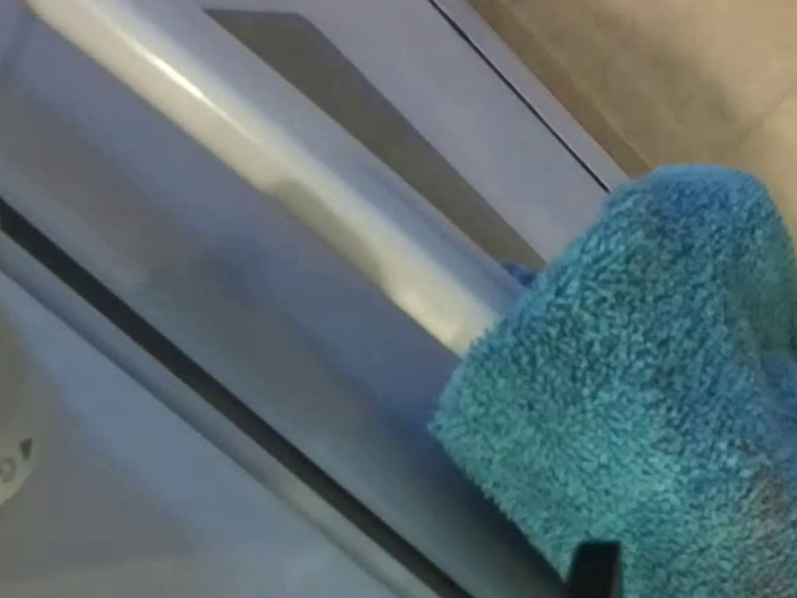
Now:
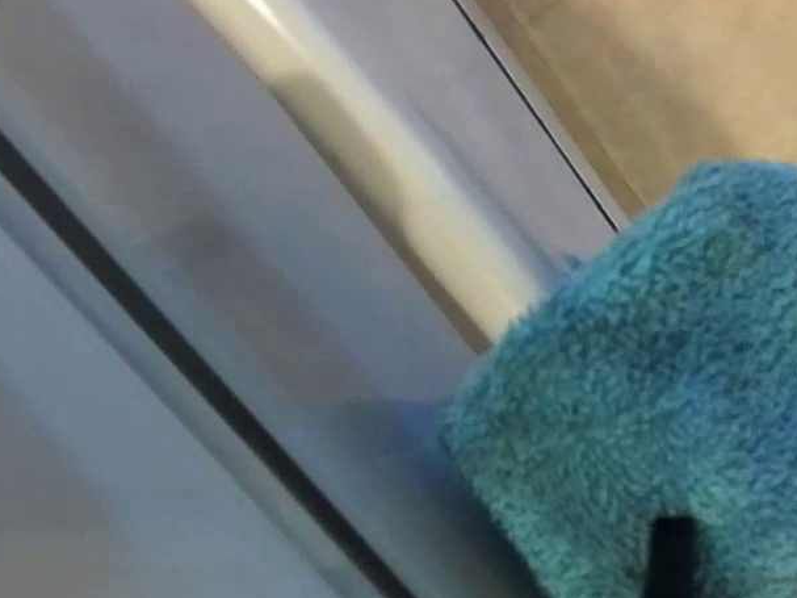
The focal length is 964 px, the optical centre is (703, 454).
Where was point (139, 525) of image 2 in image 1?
[214, 545]
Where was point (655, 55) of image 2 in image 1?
[637, 15]
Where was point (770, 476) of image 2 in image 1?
[696, 444]
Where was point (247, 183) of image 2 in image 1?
[259, 248]
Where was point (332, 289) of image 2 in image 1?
[342, 326]
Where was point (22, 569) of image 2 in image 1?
[140, 587]
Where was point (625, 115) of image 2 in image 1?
[615, 78]
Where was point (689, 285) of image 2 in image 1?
[616, 296]
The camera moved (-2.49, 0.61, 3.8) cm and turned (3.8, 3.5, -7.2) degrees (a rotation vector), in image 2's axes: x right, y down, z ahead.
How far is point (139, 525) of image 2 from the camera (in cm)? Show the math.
Match in image 1: (214, 545)
Lens distortion: small
Without the rotation = (214, 545) rotated by (-3.8, -3.5, 7.2) degrees = (122, 545)
Disparity in y = 545 - 525 = 20 px
Pixels from centre = 545 - 454 = 91 px
Depth = (focal length · move down - pixels from centre · move ahead) / disparity = (964 · 0.61 - 91 · 3.8) / 20 = (588.04 - 345.8) / 20 = 242.24 / 20 = 12.1 cm
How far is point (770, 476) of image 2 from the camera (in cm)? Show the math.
Match in image 1: (696, 444)
Lens distortion: small
Without the rotation = (696, 444) rotated by (-3.8, -3.5, 7.2) degrees = (634, 503)
Disparity in x = 634 - 770 = -136 px
Pixels from centre = 634 - 703 = -69 px
Depth = (focal length · move right - pixels from centre · move ahead) / disparity = (964 · (-2.49) - (-69) · 3.8) / (-136) = (-2400.36 - (-262.2)) / (-136) = -2138.16 / (-136) = 15.7 cm
